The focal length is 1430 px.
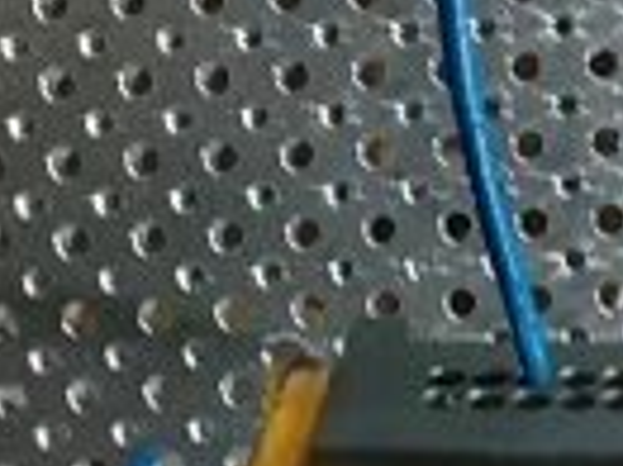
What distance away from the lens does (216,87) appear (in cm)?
39.4

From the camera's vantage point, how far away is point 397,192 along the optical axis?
1.249ft

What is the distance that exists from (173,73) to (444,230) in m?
0.08

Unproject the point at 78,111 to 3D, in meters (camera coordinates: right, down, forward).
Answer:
(-0.059, -0.031, 0.396)

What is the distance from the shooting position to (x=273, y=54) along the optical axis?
386 mm

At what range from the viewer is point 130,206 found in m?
0.39

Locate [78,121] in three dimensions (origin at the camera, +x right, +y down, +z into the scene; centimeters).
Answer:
(-5.9, -2.8, 39.6)

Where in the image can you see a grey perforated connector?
(568, 397)

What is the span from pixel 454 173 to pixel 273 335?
0.06m

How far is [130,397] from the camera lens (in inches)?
15.52

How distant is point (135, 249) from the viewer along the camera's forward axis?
394 mm

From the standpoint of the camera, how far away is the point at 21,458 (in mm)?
400

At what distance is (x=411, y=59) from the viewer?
1.244 ft

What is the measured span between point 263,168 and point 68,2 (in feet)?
0.21

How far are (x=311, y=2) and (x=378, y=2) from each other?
0.02 meters

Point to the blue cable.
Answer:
(463, 54)
